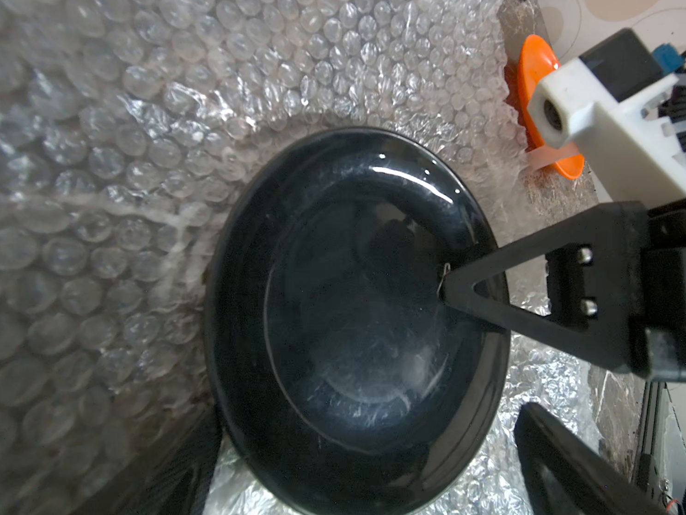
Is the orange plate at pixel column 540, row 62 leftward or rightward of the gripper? right
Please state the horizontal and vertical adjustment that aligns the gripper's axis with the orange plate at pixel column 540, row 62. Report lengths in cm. right 19.1 cm, then up 10.1 cm
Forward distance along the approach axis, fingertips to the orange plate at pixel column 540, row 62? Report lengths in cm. about 32.3 cm
